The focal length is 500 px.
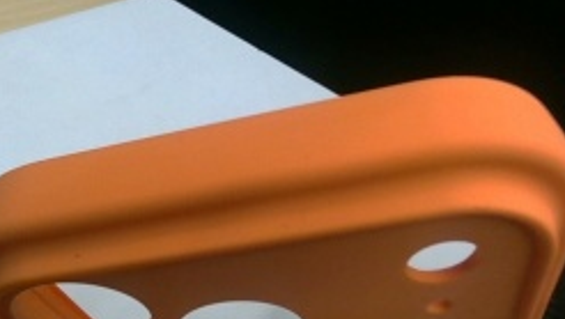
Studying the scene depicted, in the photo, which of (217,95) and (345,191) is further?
(217,95)

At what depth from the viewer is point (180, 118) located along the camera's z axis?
35.6 centimetres

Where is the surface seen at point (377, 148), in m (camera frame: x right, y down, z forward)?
(0.010, -0.001, 0.054)

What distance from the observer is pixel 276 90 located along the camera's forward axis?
43.5 cm

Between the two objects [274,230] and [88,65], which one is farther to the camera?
[88,65]

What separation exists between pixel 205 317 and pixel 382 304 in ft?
0.622

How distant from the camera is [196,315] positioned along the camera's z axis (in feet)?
0.784

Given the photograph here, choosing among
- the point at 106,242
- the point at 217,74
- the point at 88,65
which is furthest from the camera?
the point at 217,74

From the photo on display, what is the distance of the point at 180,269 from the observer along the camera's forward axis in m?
0.052

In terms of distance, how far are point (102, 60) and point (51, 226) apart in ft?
1.159

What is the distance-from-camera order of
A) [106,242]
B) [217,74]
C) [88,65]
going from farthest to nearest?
1. [217,74]
2. [88,65]
3. [106,242]

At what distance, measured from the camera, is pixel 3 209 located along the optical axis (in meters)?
0.053

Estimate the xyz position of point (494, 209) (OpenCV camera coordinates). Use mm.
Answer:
(22, 5, 53)

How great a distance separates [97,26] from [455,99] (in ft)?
1.338

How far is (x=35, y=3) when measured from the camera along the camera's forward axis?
1.470ft

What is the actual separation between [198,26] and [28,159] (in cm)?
24.4

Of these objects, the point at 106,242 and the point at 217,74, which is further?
the point at 217,74

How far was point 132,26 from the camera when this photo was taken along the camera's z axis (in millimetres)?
431

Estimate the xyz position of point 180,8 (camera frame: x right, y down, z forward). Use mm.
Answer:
(-100, -147, 489)

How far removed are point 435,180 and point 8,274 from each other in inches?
1.88

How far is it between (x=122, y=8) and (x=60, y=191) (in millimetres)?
437

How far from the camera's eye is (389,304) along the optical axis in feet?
0.223

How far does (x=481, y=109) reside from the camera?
55 mm
